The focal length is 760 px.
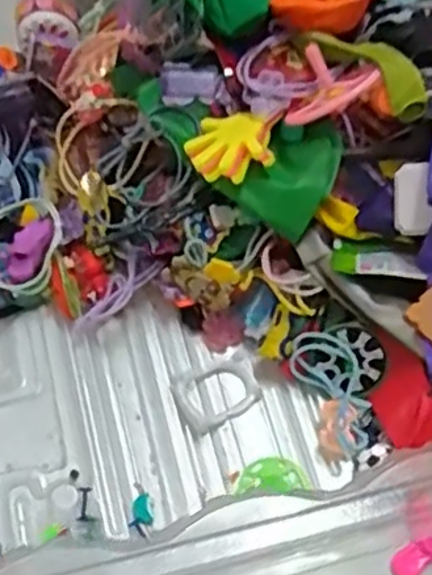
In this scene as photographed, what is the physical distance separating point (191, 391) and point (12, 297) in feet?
0.346

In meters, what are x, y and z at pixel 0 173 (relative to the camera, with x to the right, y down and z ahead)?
(-0.115, -0.060, 0.415)

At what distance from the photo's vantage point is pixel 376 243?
1.226 ft

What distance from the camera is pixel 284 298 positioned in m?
0.381

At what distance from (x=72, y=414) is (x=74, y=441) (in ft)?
0.049

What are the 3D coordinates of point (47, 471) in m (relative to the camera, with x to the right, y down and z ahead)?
(-0.080, 0.089, 0.363)

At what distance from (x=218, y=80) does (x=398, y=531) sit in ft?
0.769

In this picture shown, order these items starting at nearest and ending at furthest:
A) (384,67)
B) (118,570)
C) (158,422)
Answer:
1. (118,570)
2. (384,67)
3. (158,422)

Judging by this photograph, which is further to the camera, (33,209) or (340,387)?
(33,209)

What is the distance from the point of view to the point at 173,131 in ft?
1.262

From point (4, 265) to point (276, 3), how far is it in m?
0.189

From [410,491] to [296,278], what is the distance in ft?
0.530

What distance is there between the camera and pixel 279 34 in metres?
0.383

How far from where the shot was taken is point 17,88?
0.412 metres

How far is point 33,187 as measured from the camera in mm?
420

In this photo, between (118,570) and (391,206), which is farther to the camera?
(391,206)

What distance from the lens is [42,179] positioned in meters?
0.418

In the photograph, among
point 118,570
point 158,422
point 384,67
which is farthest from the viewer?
point 158,422

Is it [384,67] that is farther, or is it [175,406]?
[175,406]

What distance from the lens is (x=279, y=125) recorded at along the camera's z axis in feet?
1.236

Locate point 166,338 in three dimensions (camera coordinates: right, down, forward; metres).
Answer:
(-0.026, 0.027, 0.399)

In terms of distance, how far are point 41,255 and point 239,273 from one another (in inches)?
4.07

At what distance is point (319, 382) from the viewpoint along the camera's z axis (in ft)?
1.234
